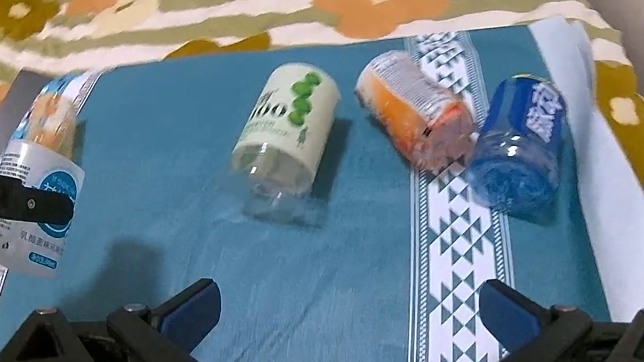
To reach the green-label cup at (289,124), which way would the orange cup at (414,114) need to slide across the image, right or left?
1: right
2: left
2
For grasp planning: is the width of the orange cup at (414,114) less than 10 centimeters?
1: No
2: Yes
2
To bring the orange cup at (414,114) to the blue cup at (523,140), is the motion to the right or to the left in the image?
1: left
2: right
2
